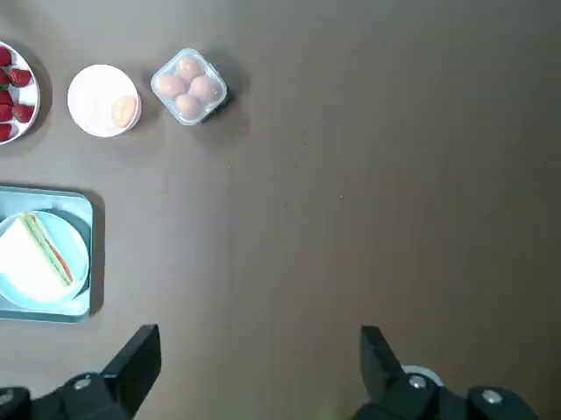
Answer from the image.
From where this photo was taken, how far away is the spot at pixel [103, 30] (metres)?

roughly 0.595m

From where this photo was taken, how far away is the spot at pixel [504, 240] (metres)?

roughly 0.639m

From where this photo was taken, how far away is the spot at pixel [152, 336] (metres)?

roughly 0.130m

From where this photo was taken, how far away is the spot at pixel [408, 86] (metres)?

roughly 0.609m

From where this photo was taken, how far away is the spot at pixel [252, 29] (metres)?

roughly 0.597m

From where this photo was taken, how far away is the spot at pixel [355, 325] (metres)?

roughly 0.656m

